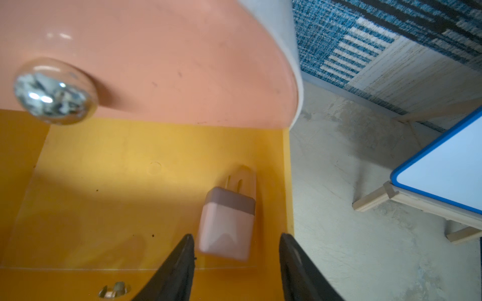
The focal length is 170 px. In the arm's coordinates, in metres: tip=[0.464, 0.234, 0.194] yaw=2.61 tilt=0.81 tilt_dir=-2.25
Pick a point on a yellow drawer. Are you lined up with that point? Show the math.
Yellow drawer: at (104, 190)
Where the gripper would land if lowered straight down: (230, 235)
Gap right in the image ≈ -0.116 m
Gap up in the image ≈ 0.032 m
Image right, in the arm's axes = (cos(yaw), sin(yaw)) = (cos(2.61), sin(2.61)) = (-0.862, 0.507)
Image up, in the arm's axes = (-sin(yaw), cos(yaw)) = (-0.507, -0.862)
Move = gap right * image right + gap up * image up = -0.116 * (-0.862, 0.507) + 0.032 * (-0.507, -0.862) = (0.084, -0.086) m
Goal = tip + move = (0.464, 0.234) + (0.084, -0.086) = (0.548, 0.148) m
Length of the move = sqrt(0.084^2 + (-0.086)^2) = 0.120 m
Lined up (within 0.02 m)? 0.120 >= 0.02, so no
